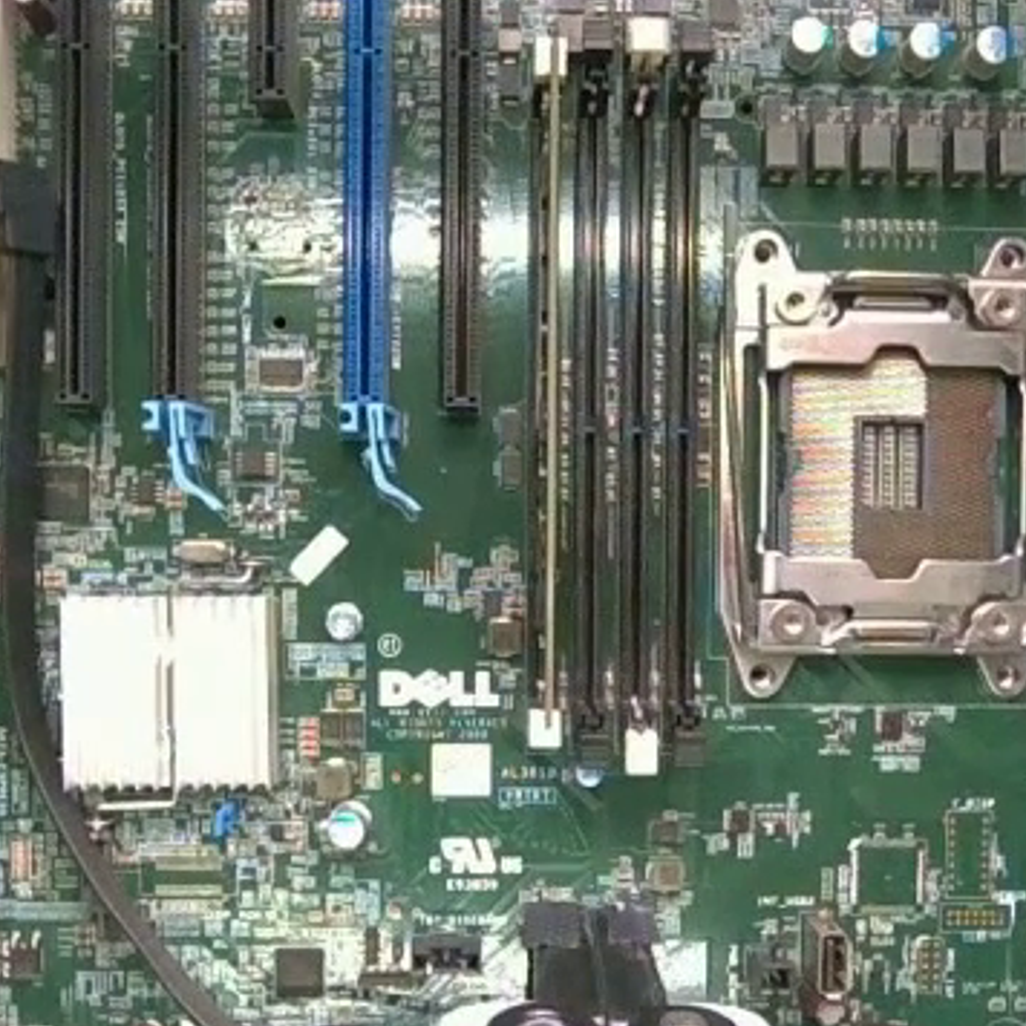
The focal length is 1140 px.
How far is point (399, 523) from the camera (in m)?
0.25
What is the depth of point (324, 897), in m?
0.25
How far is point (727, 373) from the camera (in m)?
0.25
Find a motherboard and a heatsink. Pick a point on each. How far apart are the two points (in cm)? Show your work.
Motherboard: pixel (612, 476), depth ≈ 25.2 cm
Heatsink: pixel (165, 672), depth ≈ 24.2 cm
Offset in the image plane ≈ 10.5 cm
Depth offset = 25.2 - 24.2 = 1.0 cm
Straight-line distance = √(offset in the image plane² + depth offset²) = √(10.5² + 1.0²) = 10.5 cm
